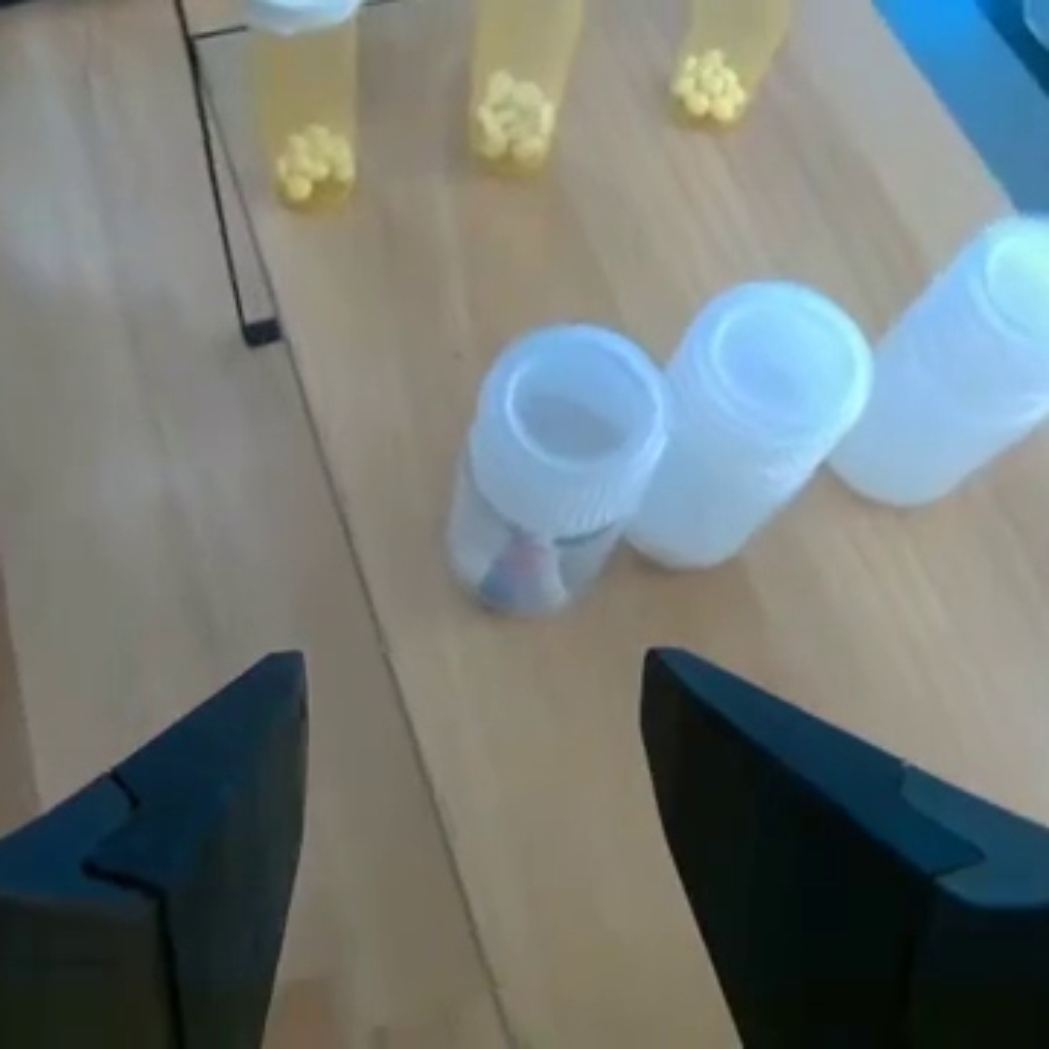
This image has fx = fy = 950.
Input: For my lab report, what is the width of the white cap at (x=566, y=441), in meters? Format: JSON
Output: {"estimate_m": 0.030}
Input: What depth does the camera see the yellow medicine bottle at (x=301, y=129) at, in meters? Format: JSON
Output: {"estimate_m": 0.226}
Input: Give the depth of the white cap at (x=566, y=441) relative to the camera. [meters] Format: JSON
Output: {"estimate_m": 0.151}
